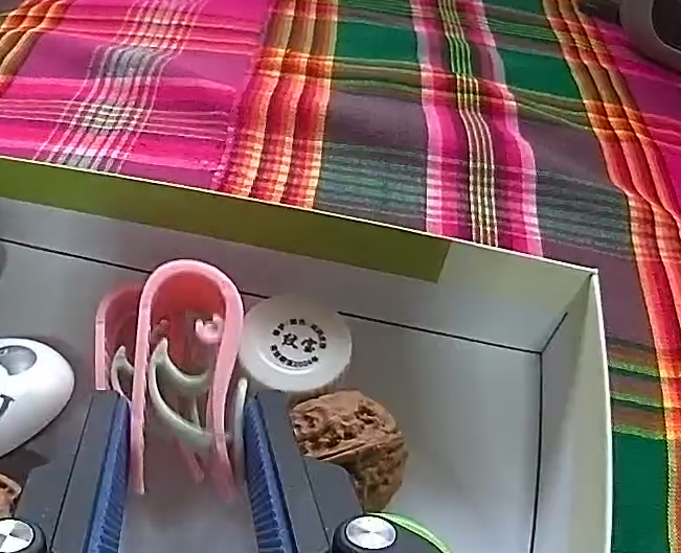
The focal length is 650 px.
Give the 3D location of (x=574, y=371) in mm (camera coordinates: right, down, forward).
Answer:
(57, 22, 145)

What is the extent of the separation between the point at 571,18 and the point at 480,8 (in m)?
0.055

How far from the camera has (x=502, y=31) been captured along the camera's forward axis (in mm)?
294

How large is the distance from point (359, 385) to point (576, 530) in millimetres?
66

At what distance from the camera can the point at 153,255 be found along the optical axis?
0.546ft

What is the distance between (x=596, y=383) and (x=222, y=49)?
7.91 inches

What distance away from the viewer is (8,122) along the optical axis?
0.212 meters

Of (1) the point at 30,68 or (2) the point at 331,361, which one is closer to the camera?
(2) the point at 331,361

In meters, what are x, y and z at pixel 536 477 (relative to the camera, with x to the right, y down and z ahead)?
(0.050, 0.048, 0.148)

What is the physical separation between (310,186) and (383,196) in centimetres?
2.4

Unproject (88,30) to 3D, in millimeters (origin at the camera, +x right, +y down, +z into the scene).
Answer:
(-110, -112, 259)

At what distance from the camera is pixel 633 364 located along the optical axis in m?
0.176

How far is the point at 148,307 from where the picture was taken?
12.3 centimetres

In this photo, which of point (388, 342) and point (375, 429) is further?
point (388, 342)

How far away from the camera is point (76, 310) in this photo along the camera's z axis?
163mm

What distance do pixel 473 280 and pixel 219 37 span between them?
0.172 metres

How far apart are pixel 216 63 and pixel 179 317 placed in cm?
15.0

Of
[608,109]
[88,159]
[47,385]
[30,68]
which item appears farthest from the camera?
[608,109]

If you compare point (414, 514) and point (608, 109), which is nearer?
point (414, 514)

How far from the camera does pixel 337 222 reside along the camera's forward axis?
14.9 cm

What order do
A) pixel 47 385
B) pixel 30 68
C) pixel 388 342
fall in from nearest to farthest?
pixel 47 385
pixel 388 342
pixel 30 68

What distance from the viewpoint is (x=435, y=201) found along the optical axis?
20.9 centimetres

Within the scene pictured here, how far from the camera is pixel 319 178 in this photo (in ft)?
0.687
